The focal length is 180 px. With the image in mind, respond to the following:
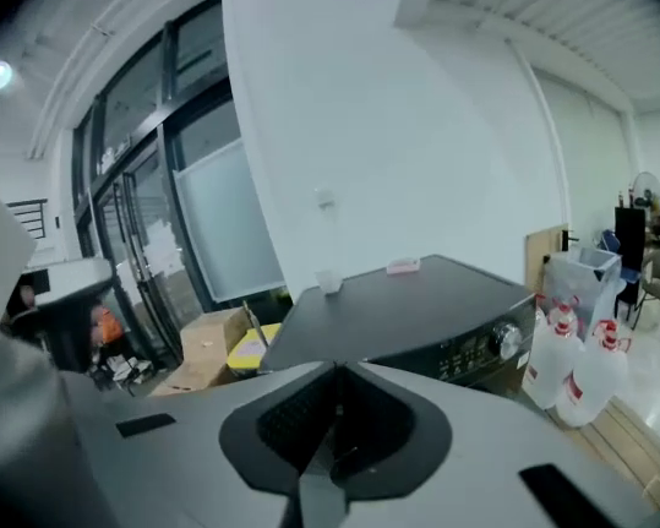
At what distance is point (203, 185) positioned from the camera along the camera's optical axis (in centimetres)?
130.8

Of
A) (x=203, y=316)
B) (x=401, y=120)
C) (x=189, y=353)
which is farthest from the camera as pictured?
(x=203, y=316)

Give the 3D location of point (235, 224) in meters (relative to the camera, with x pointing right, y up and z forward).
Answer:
(-0.734, 0.305, 1.357)

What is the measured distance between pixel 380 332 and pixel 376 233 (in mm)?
737

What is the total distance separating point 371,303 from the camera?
0.459 meters

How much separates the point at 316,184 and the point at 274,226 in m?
0.321

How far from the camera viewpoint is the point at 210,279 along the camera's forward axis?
4.879ft

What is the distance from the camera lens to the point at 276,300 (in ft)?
4.952

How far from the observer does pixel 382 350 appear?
0.276 metres

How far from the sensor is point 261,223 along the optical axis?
1.336 meters

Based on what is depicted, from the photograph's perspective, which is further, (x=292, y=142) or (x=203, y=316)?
(x=203, y=316)

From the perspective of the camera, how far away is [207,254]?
4.706 ft

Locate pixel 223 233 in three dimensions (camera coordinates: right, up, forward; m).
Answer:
(-0.855, 0.247, 1.381)

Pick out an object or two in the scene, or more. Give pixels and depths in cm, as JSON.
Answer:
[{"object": "knob", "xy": [500, 342], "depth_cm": 22.7}]

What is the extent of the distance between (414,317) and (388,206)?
75.6 cm

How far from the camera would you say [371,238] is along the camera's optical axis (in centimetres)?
99.1

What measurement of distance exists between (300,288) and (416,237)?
731 mm

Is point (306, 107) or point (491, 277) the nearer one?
point (491, 277)
